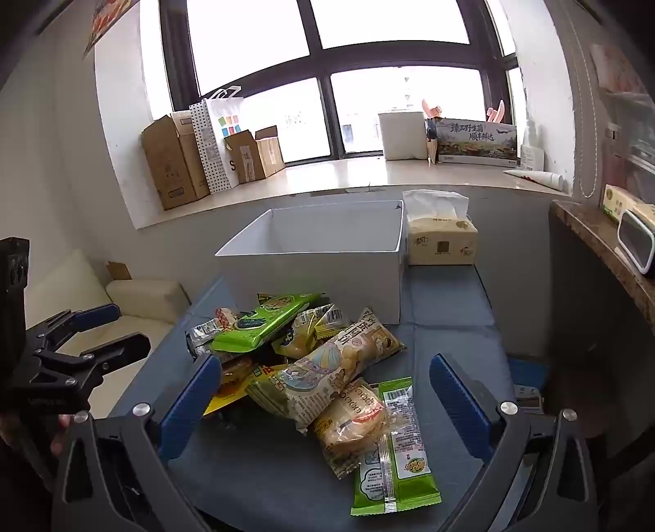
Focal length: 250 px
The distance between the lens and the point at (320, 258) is 32.4 centimetres.
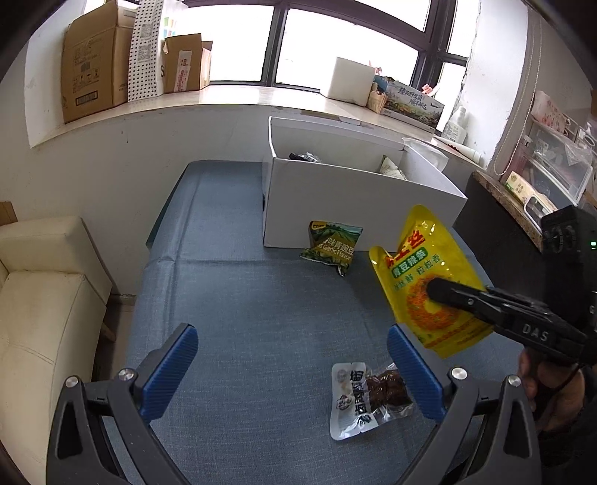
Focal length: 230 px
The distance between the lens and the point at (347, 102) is 70.8 centimetres.
